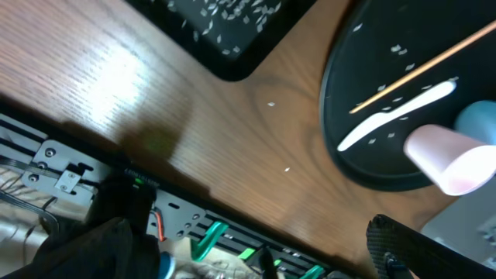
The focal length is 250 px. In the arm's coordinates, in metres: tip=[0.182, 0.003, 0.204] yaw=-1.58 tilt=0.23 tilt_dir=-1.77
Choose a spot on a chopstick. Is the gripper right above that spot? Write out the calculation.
Chopstick: at (483, 32)
Where the gripper would land: (205, 78)
Gap right in the image ≈ 0.347 m
Gap up in the image ≈ 0.047 m
Image right, in the arm's axes = (cos(yaw), sin(yaw)) = (cos(-1.58), sin(-1.58)) = (-0.009, -1.000)
Image up, in the arm's axes = (-sin(yaw), cos(yaw)) = (1.000, -0.009)
Move = gap right * image right + gap up * image up = 0.347 * (-0.009, -1.000) + 0.047 * (1.000, -0.009) = (0.044, -0.347) m
Goal = tip + move = (0.182, 0.003) + (0.044, -0.347) = (0.226, -0.344) m
Length of the move = sqrt(0.044^2 + (-0.347)^2) = 0.350 m
Lined up (within 0.02 m)? 0.350 >= 0.02, so no
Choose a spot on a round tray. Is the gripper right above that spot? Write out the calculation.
Round tray: at (397, 32)
Where the gripper would land: (205, 78)
Gap right in the image ≈ 0.225 m
Gap up in the image ≈ 0.048 m
Image right, in the arm's axes = (cos(yaw), sin(yaw)) = (cos(-1.58), sin(-1.58)) = (-0.009, -1.000)
Image up, in the arm's axes = (-sin(yaw), cos(yaw)) = (1.000, -0.009)
Move = gap right * image right + gap up * image up = 0.225 * (-0.009, -1.000) + 0.048 * (1.000, -0.009) = (0.046, -0.225) m
Goal = tip + move = (0.182, 0.003) + (0.046, -0.225) = (0.228, -0.222) m
Length of the move = sqrt(0.046^2 + (-0.225)^2) = 0.230 m
Lined up (within 0.02 m)? 0.230 >= 0.02, so no
